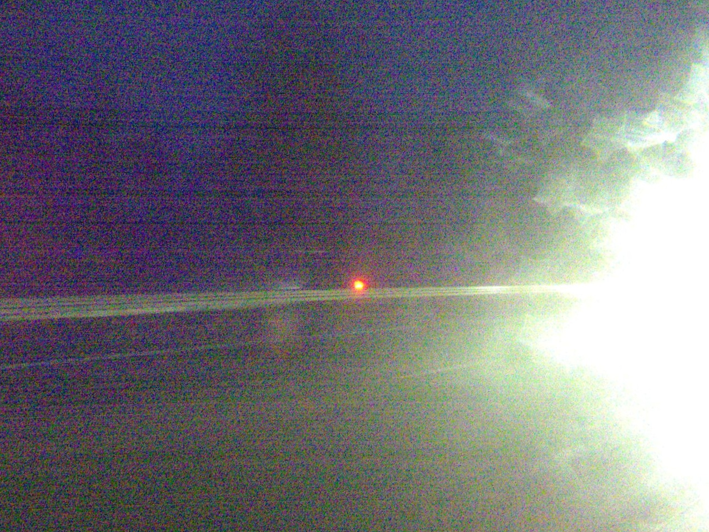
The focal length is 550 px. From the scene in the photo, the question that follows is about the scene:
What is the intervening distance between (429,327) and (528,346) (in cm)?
296

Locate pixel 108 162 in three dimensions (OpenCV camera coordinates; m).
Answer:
(-25.22, -10.23, 56.62)

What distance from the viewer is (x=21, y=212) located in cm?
3704

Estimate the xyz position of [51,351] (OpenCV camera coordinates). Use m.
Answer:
(-4.48, 1.22, 8.19)

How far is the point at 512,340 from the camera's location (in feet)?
34.3

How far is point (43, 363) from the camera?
7.85m

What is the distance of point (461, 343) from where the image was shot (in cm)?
990

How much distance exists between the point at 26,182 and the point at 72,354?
3425cm

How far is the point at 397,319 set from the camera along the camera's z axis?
563 inches

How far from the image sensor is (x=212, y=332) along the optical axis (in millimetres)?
11225

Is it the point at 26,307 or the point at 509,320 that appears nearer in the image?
the point at 26,307

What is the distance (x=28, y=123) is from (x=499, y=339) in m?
12.7

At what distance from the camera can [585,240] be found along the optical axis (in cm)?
7412

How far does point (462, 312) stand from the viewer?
16172mm

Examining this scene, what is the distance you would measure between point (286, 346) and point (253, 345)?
0.73 meters

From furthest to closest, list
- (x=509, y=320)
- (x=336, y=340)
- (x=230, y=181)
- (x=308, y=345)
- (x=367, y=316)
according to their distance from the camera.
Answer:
1. (x=230, y=181)
2. (x=367, y=316)
3. (x=509, y=320)
4. (x=336, y=340)
5. (x=308, y=345)

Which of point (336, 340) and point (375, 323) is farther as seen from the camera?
point (375, 323)

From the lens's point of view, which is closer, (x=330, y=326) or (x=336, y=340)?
(x=336, y=340)

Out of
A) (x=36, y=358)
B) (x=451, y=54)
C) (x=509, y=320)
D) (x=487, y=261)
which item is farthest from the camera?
(x=487, y=261)

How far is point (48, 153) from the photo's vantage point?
1445 centimetres

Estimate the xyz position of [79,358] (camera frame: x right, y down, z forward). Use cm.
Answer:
(-406, 132, 817)

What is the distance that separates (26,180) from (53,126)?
25177mm

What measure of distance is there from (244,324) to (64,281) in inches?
150
